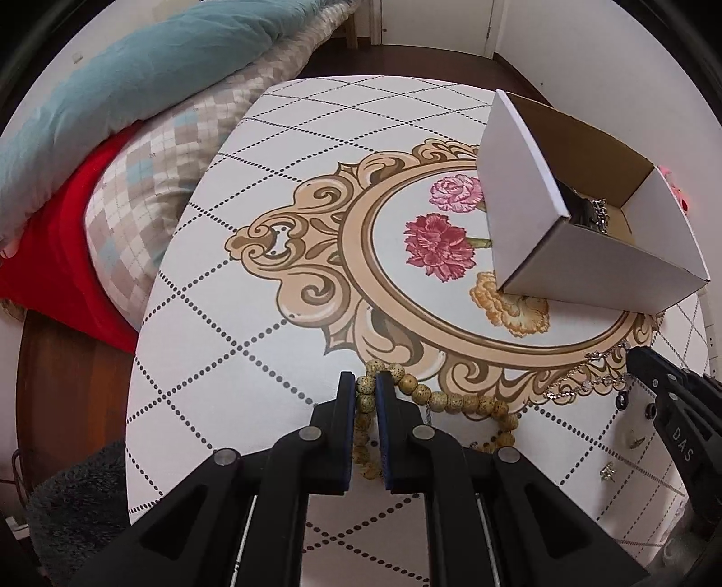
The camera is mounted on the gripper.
the point at (515, 140) range from camera: 11.2 cm
d(the point at (239, 104), the point at (481, 481)): 42.1 cm
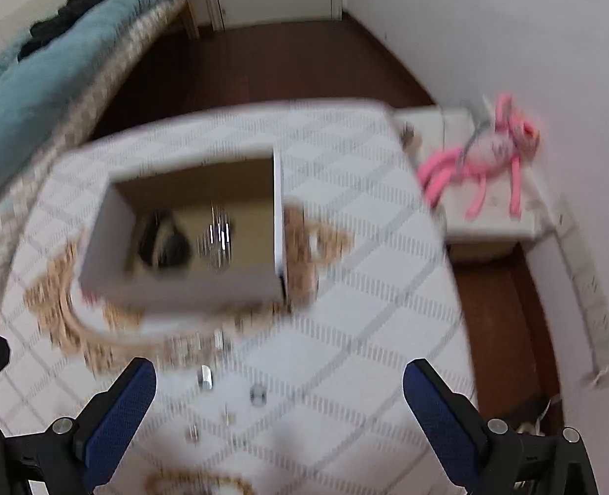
the point at (391, 223) range from camera: 30.7 cm
d(the point at (207, 198), the point at (391, 223)): 19.3 cm
